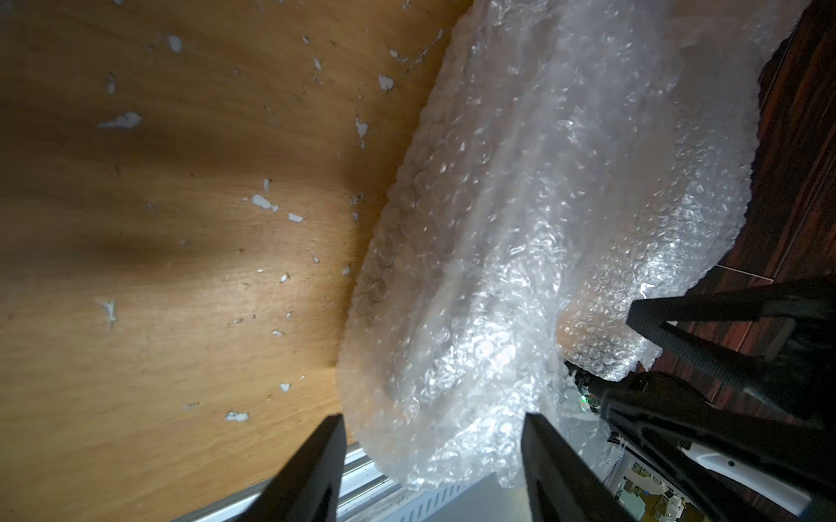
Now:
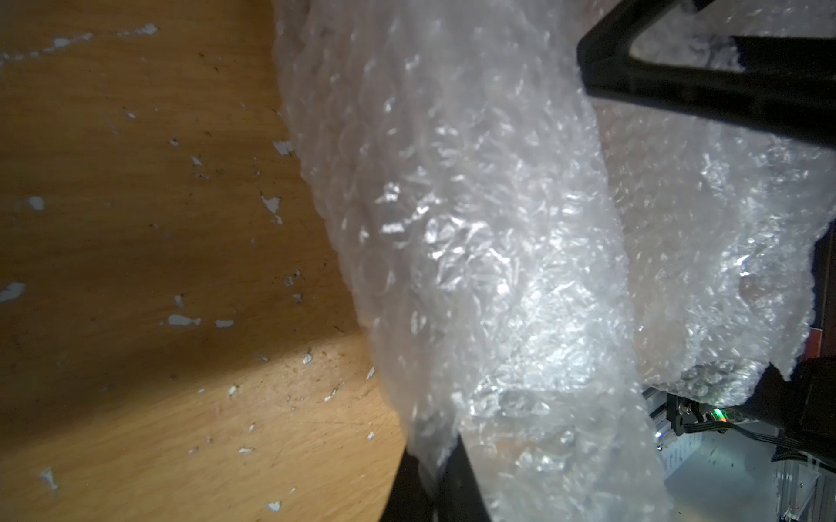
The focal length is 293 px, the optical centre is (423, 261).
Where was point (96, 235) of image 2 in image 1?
[217, 97]
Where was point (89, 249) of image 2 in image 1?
[208, 107]
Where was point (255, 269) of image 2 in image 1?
[332, 180]
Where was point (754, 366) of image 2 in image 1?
[633, 357]
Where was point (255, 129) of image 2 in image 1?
[369, 57]
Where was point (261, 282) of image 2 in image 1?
[333, 193]
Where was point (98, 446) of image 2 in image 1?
[161, 293]
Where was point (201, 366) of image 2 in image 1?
[265, 250]
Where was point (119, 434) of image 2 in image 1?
[183, 288]
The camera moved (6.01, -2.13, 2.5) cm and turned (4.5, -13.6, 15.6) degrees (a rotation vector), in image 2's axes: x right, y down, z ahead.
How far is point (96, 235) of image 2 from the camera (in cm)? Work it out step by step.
Match in image 1: (217, 97)
Lens distortion: small, but non-square pixels can throw off triangulation
Estimated depth: about 11.0 cm
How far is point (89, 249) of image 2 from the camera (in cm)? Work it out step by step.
Match in image 1: (208, 107)
Lens distortion: small, but non-square pixels can throw off triangulation
Estimated depth: about 10.9 cm
